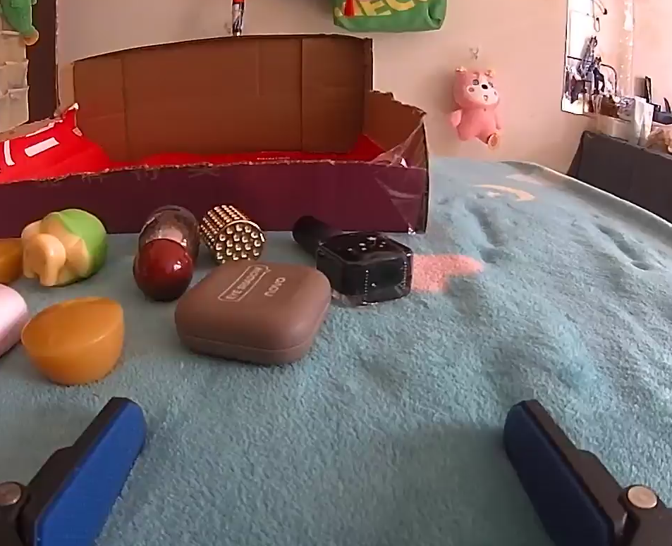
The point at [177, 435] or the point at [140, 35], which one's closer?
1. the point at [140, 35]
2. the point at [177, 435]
2.
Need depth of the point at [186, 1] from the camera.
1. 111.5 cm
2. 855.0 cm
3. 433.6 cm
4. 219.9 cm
1.
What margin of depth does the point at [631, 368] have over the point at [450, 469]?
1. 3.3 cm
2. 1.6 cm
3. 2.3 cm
1.
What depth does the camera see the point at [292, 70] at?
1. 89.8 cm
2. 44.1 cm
2.
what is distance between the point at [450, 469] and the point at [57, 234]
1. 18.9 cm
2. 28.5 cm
1.
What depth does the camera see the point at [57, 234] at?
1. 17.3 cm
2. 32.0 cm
1.
